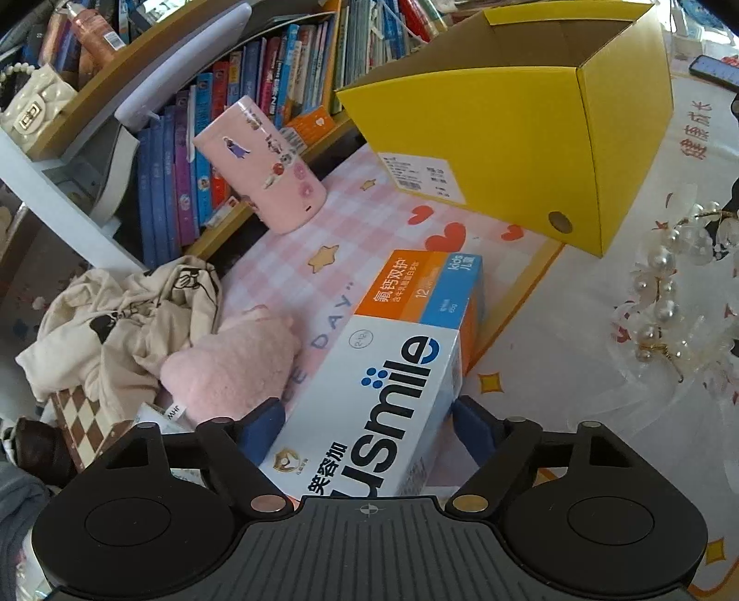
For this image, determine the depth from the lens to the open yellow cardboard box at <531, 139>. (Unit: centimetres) Close to 15.0 centimetres.
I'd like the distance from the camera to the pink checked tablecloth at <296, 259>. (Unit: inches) Its depth is about 14.0 inches.
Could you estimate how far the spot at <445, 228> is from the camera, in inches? It's roughly 10.4 inches from the lens.
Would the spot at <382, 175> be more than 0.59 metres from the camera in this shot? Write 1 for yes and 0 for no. 0
